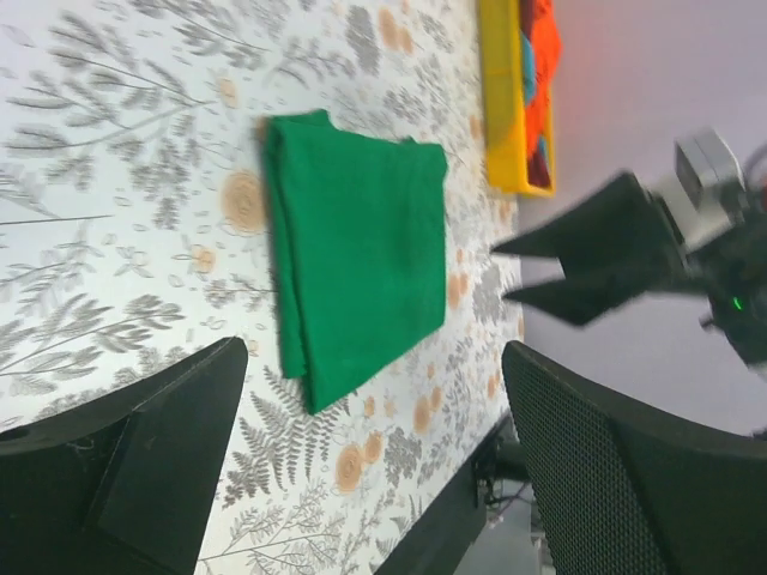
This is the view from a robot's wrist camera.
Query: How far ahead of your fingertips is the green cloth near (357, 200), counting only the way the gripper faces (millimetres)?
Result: Projected onto the approach axis, the distance from the fingertips to the green cloth near (357, 200) comes to 220 millimetres.
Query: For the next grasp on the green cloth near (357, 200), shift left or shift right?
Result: For alignment with the green cloth near (357, 200), the direction of travel is left.
